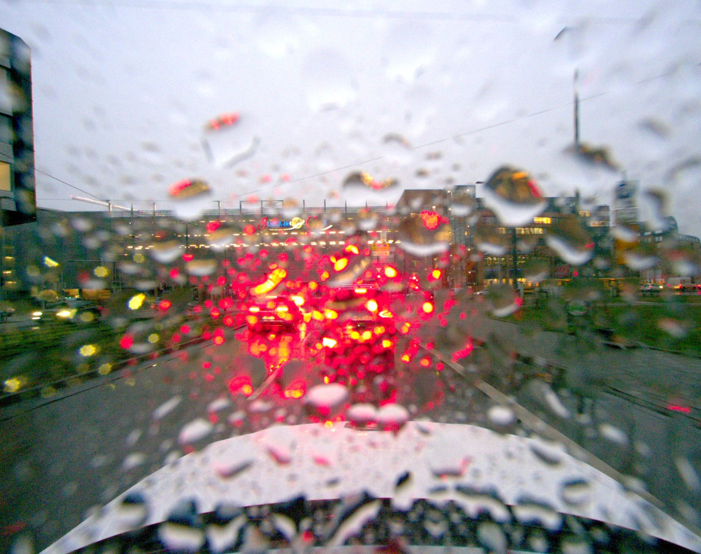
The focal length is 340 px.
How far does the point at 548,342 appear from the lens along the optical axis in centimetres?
861

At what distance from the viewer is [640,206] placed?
7.36 m

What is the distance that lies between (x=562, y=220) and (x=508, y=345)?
336cm

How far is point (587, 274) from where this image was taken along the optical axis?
785 centimetres

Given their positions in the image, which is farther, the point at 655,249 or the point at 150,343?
the point at 150,343

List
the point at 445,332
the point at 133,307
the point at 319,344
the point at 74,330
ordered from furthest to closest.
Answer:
the point at 133,307 > the point at 74,330 > the point at 445,332 > the point at 319,344

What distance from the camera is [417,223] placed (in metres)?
31.1

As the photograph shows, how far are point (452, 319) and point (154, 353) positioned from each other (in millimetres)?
12569

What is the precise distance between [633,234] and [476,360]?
4.64 metres

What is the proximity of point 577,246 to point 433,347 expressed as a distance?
4.36 meters

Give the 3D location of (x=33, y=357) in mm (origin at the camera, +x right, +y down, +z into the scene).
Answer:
(-7576, 1935, 8394)

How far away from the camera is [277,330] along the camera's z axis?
47.1 feet

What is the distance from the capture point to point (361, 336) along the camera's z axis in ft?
26.6

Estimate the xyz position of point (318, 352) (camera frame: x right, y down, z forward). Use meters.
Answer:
(-0.74, 1.83, 8.13)

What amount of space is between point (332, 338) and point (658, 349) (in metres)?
7.27

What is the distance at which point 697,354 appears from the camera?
6.27 m

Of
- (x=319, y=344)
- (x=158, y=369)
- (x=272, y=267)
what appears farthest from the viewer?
(x=272, y=267)

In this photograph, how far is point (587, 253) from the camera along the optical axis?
7.84 metres

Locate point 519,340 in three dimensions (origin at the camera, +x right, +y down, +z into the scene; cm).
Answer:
(481, 179, 924)

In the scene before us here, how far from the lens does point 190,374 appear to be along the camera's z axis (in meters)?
6.64

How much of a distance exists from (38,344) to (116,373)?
676 centimetres

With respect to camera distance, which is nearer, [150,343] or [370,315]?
[370,315]
